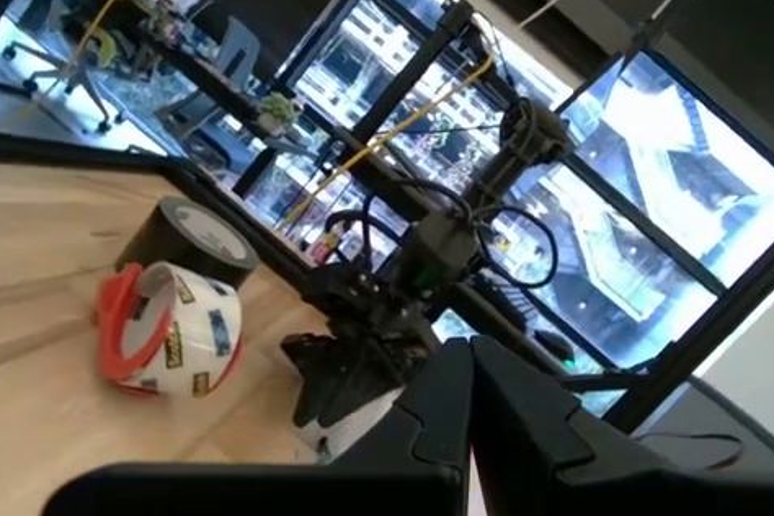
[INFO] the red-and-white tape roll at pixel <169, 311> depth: 34 centimeters
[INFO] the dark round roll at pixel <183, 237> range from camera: 46 centimeters
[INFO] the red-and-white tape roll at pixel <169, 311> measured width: 10 centimeters
